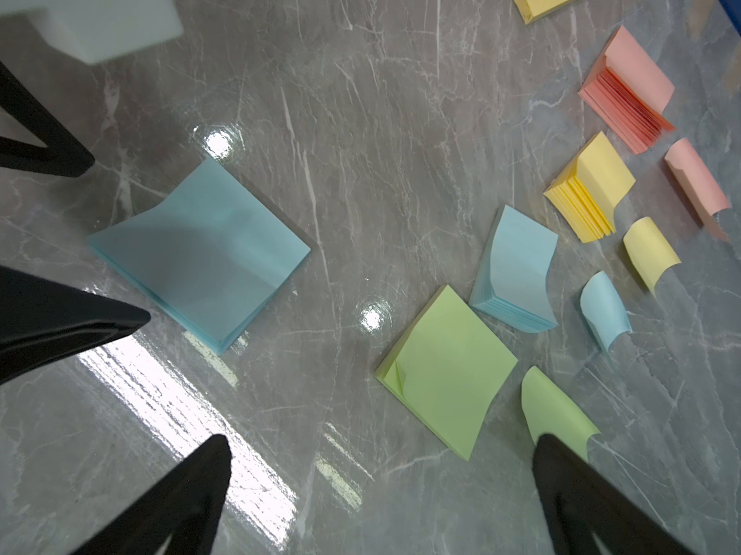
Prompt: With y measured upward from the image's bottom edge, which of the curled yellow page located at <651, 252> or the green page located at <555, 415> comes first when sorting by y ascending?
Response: the green page

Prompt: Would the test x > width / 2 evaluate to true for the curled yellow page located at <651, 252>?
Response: yes

